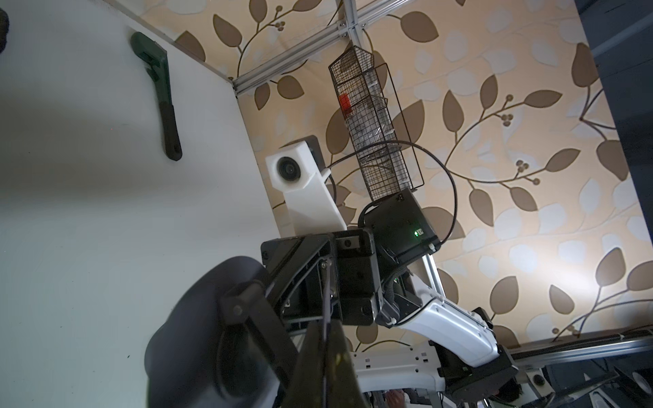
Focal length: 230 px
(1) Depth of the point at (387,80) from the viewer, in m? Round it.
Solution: ~0.69 meters
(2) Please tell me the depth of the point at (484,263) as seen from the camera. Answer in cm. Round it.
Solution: ~67 centimeters
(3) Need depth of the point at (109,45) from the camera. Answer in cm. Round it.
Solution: ~37 centimeters
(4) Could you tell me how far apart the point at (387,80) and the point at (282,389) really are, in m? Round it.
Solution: ~0.75 meters
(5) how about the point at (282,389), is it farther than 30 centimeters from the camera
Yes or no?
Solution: No
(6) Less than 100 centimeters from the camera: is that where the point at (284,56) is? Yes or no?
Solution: Yes
